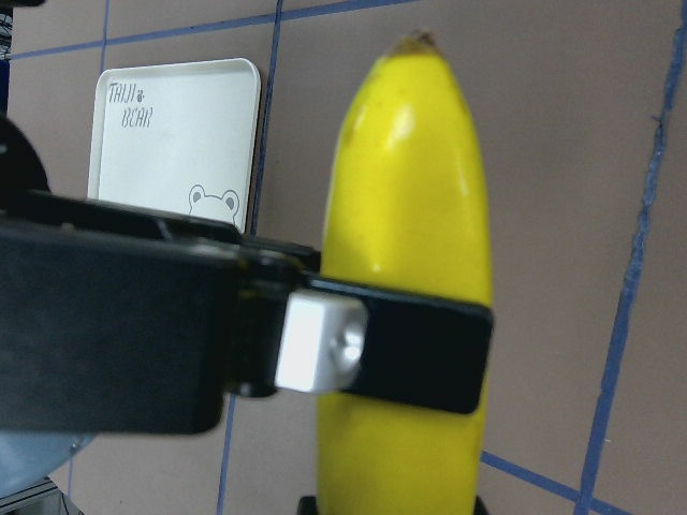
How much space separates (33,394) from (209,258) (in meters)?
0.034

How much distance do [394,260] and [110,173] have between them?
796mm

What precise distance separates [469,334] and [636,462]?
33.8 cm

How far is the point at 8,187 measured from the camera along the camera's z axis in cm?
11.8

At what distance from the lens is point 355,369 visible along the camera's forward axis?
0.102m

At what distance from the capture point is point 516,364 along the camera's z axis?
40.6cm

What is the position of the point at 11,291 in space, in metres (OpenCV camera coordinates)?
(-0.051, 0.005, 0.075)

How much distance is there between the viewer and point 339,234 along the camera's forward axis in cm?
11.7

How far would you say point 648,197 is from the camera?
0.349 meters

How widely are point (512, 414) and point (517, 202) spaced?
0.175 m

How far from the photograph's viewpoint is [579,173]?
1.236 ft

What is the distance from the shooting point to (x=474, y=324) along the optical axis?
104mm

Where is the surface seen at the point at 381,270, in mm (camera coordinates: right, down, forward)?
(8, 3, 112)

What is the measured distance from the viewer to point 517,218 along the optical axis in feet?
1.328

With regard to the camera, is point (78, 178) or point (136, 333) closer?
point (136, 333)

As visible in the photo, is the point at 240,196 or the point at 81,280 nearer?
the point at 81,280

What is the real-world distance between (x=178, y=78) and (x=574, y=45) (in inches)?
20.12

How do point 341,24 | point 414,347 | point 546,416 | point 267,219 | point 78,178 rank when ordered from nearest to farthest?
point 414,347
point 546,416
point 341,24
point 267,219
point 78,178

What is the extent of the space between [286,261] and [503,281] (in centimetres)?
34.4

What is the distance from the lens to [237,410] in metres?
0.616

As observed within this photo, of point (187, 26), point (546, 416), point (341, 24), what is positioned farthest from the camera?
point (187, 26)

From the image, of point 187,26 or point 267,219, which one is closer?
point 267,219

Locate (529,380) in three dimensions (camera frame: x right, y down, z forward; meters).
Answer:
(0.149, 0.101, 0.400)
